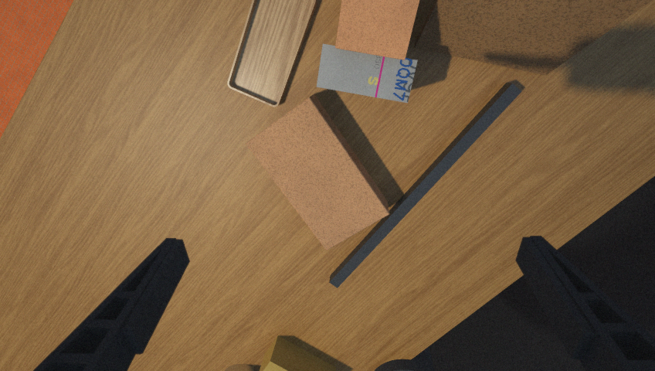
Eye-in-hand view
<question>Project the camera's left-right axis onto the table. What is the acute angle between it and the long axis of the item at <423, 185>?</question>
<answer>53 deg</answer>
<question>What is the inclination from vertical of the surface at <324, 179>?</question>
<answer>90 deg</answer>
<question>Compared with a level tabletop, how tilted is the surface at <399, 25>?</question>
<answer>13 deg</answer>
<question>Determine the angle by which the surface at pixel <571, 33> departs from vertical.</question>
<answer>27 deg</answer>
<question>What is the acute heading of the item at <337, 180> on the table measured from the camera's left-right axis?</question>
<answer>55 deg</answer>
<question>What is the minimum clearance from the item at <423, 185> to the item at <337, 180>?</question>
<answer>0.010 m</answer>
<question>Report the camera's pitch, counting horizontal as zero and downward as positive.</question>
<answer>70 deg</answer>
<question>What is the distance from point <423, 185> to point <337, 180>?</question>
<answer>0.092 m</answer>
